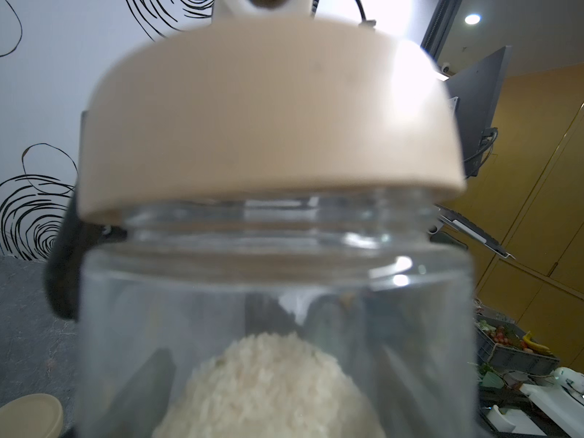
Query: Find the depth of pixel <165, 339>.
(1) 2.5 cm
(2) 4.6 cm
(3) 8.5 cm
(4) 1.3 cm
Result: 3
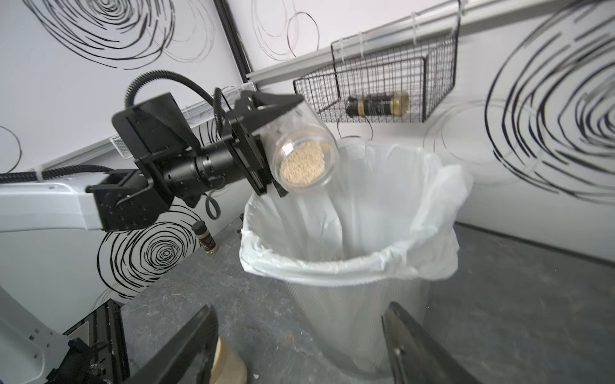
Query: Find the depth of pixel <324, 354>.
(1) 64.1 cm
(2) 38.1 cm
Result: 2
